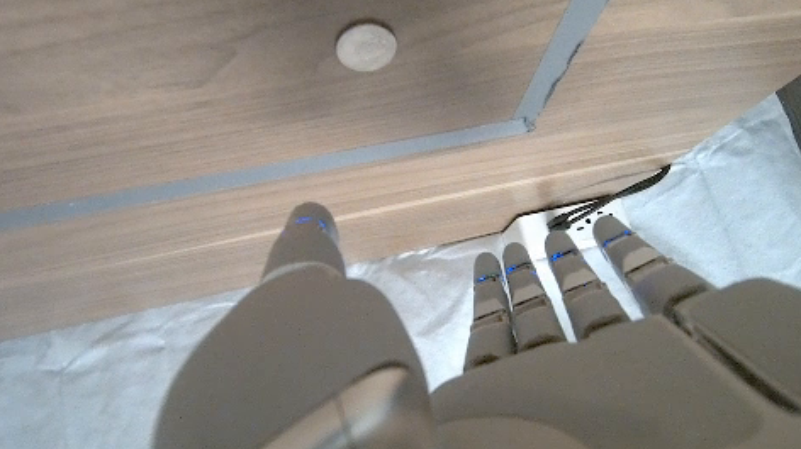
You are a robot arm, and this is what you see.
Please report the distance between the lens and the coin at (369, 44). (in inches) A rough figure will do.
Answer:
That's 6 in.
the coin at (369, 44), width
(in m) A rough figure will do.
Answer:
0.02 m
